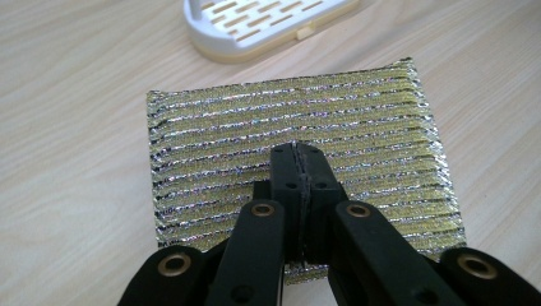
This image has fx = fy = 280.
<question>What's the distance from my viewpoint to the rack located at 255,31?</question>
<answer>It's roughly 214 millimetres from the lens.</answer>
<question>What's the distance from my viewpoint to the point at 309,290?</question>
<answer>It's roughly 161 millimetres from the lens.</answer>
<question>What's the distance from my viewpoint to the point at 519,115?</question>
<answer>It's roughly 214 millimetres from the lens.</answer>
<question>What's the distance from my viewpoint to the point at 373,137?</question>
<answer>It's roughly 125 millimetres from the lens.</answer>
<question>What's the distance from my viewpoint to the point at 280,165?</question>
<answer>It's roughly 94 millimetres from the lens.</answer>
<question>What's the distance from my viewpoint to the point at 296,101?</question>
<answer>It's roughly 132 millimetres from the lens.</answer>
